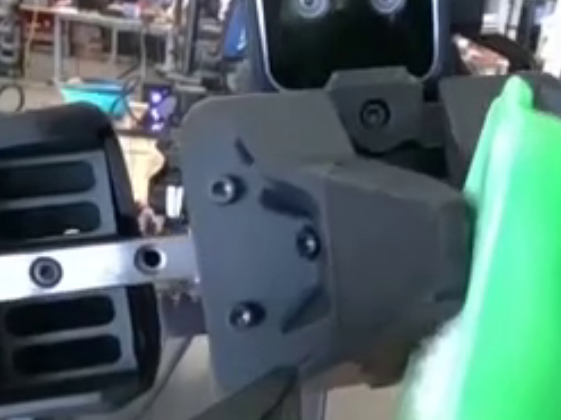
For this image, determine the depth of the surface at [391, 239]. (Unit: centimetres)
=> Roughly 9.7 cm.
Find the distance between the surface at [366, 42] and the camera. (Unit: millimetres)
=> Around 183 mm.
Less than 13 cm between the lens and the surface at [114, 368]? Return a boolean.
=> false
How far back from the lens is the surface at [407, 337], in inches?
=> I'd estimate 3.9 in.
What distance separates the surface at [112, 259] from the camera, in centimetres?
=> 15.7 cm from the camera.
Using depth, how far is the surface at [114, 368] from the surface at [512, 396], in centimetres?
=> Just about 11.5 cm.
